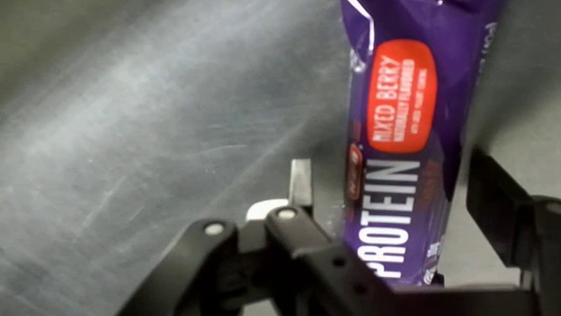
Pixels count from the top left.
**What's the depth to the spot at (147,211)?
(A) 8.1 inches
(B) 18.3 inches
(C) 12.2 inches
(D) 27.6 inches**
A

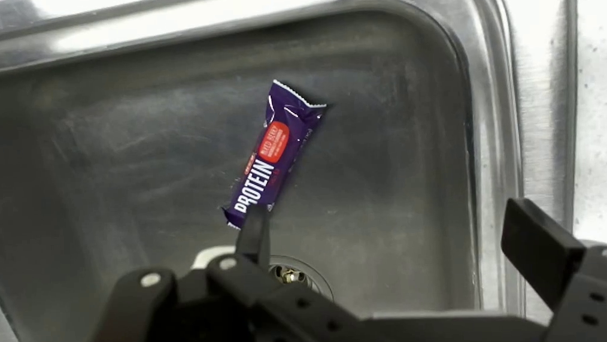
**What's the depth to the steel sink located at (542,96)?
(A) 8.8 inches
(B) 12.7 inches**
A

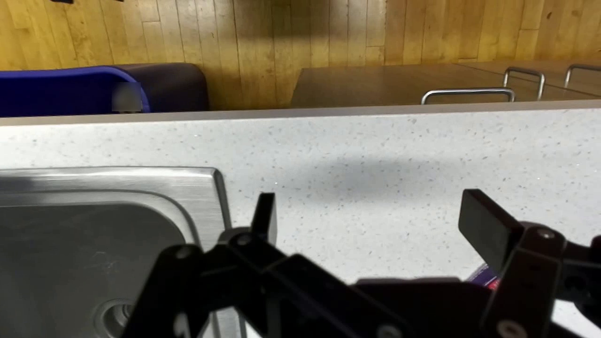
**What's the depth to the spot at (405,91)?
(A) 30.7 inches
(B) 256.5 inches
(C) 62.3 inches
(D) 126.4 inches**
A

